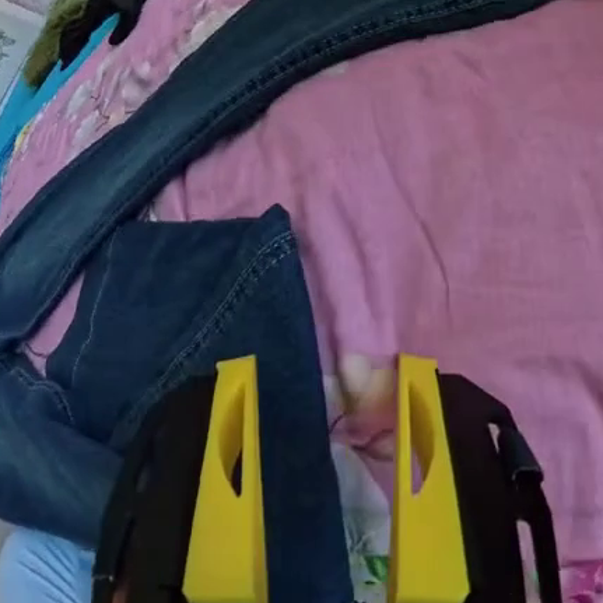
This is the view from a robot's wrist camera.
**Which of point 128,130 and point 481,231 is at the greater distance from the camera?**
Point 128,130

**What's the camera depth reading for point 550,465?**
4.5 in

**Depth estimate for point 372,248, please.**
6.9 in

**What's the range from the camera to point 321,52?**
8.6 in

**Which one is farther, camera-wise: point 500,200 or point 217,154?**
Point 217,154

